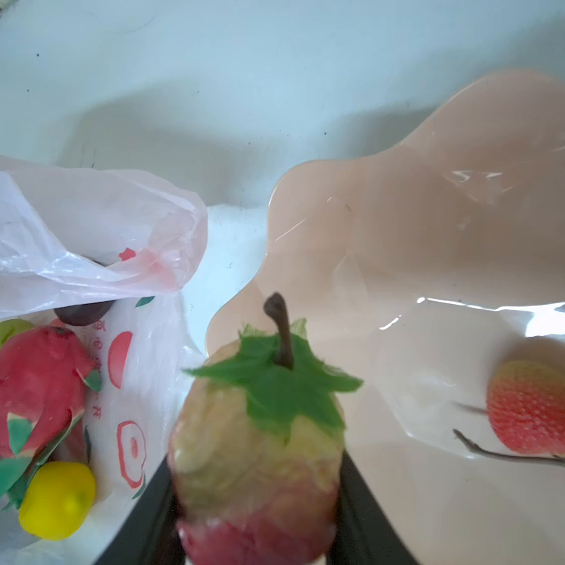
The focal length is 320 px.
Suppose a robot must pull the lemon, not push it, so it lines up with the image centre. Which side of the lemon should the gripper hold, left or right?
right
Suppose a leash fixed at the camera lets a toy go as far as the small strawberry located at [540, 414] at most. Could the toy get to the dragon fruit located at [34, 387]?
no
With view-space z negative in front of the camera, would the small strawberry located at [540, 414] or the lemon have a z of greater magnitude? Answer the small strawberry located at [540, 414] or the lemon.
the lemon
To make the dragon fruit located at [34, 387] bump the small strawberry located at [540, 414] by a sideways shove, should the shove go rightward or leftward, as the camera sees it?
rightward
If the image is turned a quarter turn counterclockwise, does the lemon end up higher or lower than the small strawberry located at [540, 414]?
lower
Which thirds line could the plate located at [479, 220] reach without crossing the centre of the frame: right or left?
right
